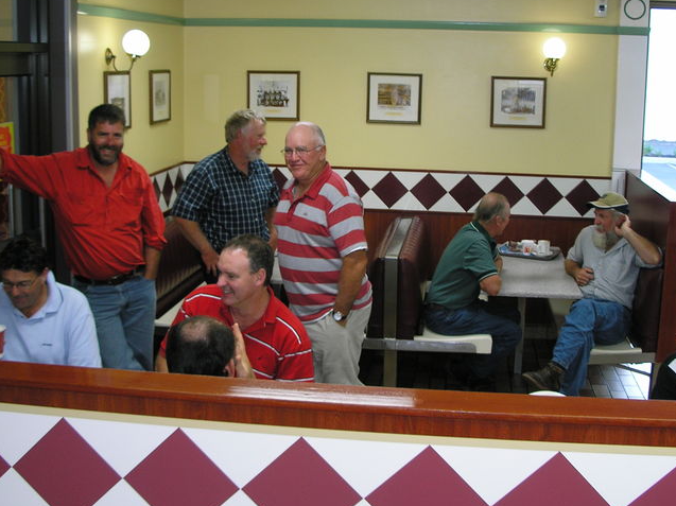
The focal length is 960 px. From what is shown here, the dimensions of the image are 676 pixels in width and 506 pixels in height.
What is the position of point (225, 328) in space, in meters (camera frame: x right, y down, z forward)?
(-0.34, 0.23, 2.91)

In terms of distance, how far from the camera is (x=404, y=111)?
757 centimetres

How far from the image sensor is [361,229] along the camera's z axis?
4276mm

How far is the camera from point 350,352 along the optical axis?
4471 millimetres

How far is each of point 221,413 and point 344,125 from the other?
535 centimetres

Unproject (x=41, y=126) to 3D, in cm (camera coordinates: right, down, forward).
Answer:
(-169, -72, 547)

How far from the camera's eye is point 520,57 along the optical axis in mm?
7425

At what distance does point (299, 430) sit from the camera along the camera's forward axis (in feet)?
8.10

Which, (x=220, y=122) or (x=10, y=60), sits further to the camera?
(x=220, y=122)

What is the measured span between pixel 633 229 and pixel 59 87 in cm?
385

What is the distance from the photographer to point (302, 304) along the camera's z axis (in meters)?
4.42

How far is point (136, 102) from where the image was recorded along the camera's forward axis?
662 centimetres

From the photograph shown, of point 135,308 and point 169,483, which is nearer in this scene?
point 169,483

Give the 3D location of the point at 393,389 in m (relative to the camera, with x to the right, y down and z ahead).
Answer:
(0.15, 0.36, 2.56)

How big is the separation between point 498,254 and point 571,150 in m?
1.87

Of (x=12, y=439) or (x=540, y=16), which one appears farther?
(x=540, y=16)

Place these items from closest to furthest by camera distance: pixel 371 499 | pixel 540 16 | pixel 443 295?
pixel 371 499
pixel 443 295
pixel 540 16

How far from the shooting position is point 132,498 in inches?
101

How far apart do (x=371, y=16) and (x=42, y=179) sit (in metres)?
3.73

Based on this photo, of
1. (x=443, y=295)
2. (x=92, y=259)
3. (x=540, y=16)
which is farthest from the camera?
(x=540, y=16)

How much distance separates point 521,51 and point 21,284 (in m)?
4.99

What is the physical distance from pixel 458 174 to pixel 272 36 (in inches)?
72.4

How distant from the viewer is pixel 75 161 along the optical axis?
454 cm
